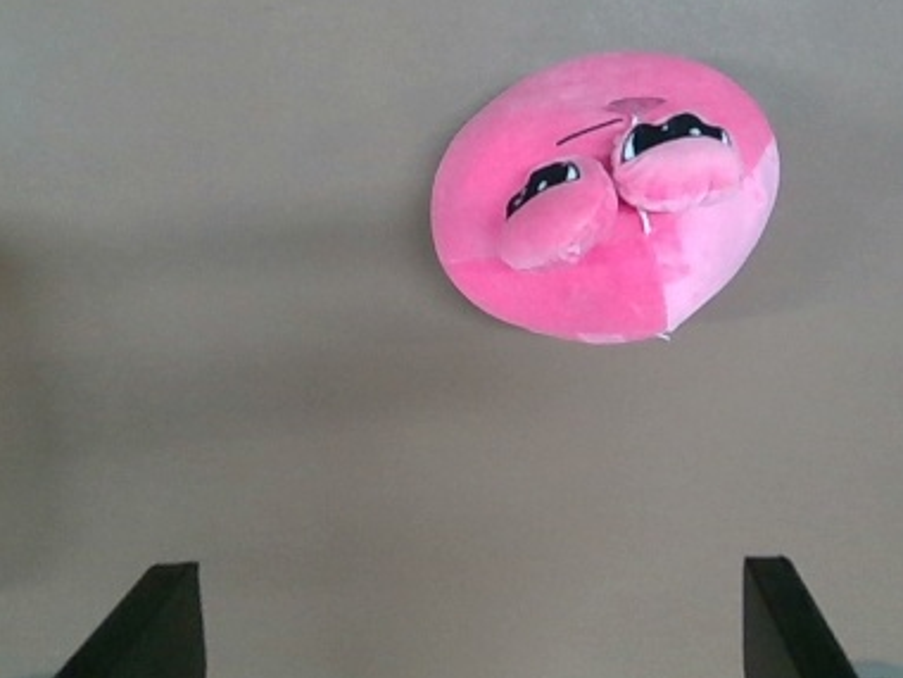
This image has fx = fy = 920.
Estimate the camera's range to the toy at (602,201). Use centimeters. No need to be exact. The depth is 39 cm.
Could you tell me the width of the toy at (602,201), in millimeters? About 180 mm, judging by the image.
